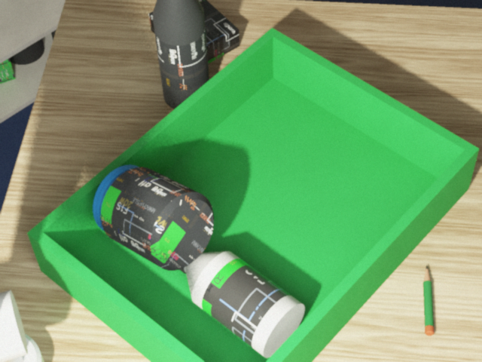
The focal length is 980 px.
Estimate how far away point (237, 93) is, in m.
1.20
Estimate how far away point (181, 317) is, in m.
1.05
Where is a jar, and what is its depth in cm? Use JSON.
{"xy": [154, 216], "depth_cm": 96.7}
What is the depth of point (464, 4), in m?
2.50
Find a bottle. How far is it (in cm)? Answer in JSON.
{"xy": [243, 300], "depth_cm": 98.3}
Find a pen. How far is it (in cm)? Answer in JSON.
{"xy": [428, 304], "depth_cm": 103.9}
